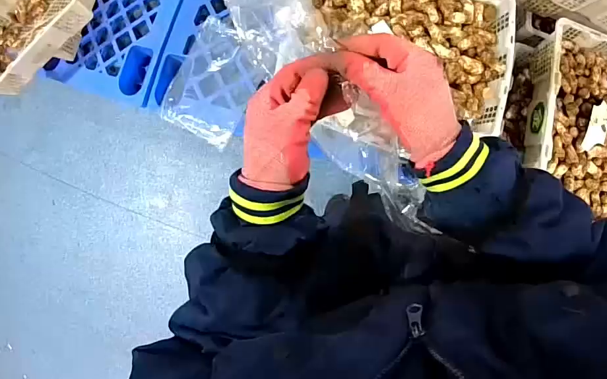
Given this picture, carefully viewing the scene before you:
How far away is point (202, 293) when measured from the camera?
0.337m

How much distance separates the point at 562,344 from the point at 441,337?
75 mm

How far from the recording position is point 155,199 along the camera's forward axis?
1383mm

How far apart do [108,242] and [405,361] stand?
4.647 ft

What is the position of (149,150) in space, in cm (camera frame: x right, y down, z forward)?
(-54.9, -12.9, 137.4)

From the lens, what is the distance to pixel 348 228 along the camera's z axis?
55.8cm

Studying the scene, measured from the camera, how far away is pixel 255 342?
0.934 feet

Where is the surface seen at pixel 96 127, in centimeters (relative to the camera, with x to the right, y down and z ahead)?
(-78.5, -21.6, 138.2)

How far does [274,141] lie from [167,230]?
1.165m

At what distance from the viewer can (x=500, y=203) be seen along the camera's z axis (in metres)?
0.306

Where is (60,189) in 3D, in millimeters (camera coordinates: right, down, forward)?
(-962, 26, 1405)

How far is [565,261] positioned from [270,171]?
27.2 cm

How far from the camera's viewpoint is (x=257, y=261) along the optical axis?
0.349m

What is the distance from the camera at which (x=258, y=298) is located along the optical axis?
343 mm

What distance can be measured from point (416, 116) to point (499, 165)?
82 millimetres

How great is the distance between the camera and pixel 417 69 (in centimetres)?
31.6

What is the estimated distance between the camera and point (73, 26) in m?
1.076
